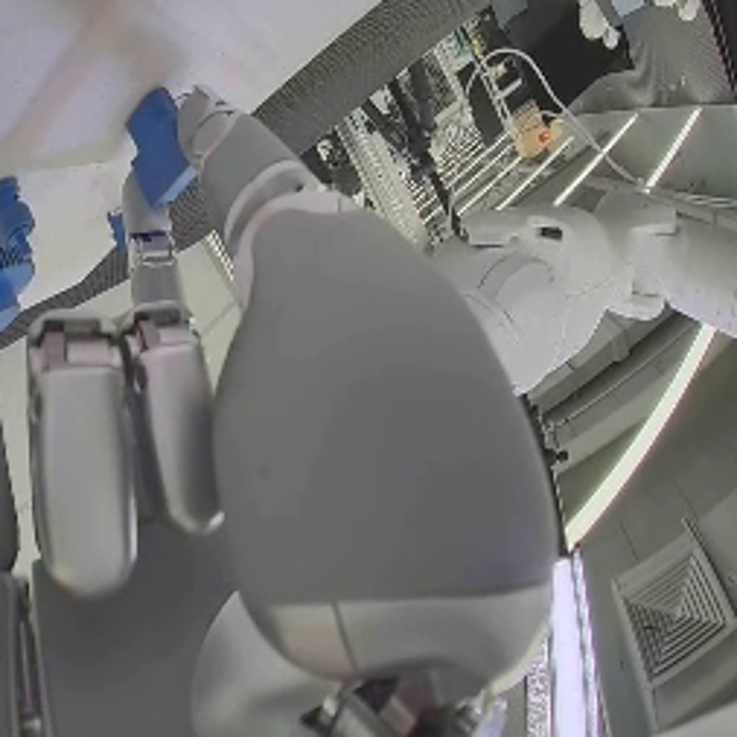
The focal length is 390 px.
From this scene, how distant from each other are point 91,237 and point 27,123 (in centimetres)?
13.8

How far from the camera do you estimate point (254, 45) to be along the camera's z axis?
5.18 inches

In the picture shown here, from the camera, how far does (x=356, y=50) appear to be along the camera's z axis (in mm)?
291

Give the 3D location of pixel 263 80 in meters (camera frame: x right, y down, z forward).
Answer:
(-0.046, -0.114, 0.168)

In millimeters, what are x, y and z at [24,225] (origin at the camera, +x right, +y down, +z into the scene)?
(-110, -35, 90)

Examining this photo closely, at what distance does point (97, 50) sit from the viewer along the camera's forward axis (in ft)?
0.230

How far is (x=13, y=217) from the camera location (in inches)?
3.42

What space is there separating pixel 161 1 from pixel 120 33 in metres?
0.013

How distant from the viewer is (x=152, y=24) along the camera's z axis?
0.257 ft

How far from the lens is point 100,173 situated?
129 millimetres

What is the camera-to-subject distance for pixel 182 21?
86 mm

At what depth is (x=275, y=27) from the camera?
0.424 feet

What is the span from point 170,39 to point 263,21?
0.045 metres

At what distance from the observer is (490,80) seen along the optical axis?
11.748ft

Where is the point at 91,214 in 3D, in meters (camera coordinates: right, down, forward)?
(-0.141, -0.062, 0.161)
